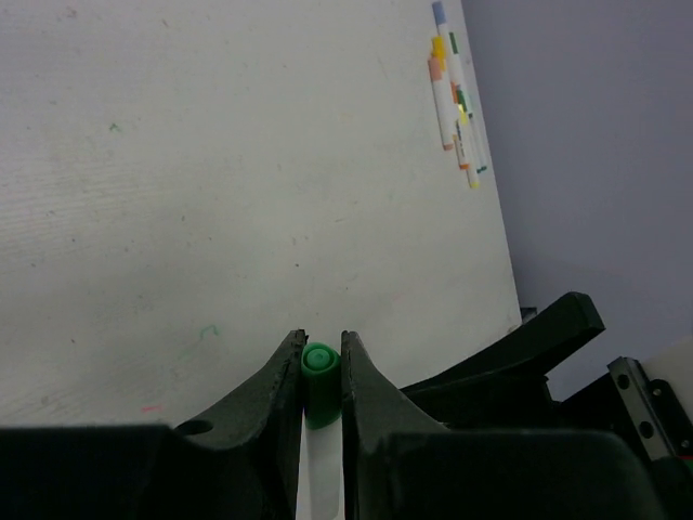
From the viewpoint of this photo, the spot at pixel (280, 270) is 35 centimeters away.
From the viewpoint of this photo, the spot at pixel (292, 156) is 37 centimeters away.
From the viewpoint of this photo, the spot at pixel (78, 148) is 25 centimeters away.
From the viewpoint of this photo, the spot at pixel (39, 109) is 23 centimeters away.
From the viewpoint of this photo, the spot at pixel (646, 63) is 57 centimeters away.
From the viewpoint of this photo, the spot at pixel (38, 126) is 23 centimeters away.
